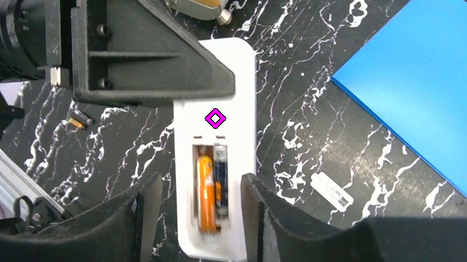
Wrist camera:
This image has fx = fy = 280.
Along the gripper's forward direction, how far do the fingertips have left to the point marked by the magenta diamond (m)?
0.032 m.
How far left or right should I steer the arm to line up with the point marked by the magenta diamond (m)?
Right: 0.009 m.
